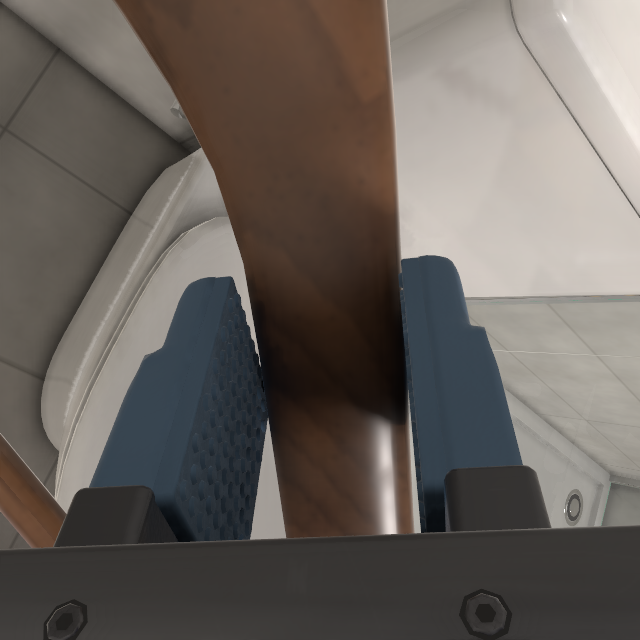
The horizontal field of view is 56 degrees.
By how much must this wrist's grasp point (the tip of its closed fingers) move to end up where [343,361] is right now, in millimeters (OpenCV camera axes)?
(3, 5, -5)

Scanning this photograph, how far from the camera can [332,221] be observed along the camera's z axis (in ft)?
0.389

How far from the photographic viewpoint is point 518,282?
2.202 ft

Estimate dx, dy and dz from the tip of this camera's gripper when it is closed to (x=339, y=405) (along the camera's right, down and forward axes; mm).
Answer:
(2, 15, -2)

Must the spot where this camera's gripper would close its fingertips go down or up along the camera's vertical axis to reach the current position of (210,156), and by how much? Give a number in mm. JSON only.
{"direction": "up", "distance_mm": 36}

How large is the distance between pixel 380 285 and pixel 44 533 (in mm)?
105

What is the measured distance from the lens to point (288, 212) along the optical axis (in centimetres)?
11.9

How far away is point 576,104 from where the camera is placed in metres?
0.407

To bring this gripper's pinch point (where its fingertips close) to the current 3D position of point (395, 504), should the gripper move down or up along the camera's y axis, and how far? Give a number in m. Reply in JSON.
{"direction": "down", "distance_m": 0.038}

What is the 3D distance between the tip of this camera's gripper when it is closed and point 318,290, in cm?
1.3

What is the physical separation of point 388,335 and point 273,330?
0.024 meters

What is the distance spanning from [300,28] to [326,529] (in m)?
0.105

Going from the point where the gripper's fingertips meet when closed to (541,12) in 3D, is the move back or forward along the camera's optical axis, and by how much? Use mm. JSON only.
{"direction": "forward", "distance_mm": 227}

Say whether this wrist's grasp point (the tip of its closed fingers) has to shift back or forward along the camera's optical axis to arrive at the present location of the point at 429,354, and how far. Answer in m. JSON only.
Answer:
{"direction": "back", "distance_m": 0.036}

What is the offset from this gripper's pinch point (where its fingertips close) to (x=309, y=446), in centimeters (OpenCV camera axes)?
(-0.4, 2.5, 0.1)

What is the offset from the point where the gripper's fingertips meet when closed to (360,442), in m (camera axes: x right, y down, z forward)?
(0.007, 0.023, 0.000)

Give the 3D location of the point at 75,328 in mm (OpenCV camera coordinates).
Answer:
(-362, 13, 889)

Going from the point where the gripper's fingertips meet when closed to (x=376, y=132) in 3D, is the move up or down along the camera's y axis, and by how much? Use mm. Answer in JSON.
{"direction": "up", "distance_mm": 39}

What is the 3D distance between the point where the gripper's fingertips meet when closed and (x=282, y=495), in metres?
0.040

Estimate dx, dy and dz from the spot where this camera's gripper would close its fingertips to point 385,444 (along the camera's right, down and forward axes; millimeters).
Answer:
(12, 24, 0)
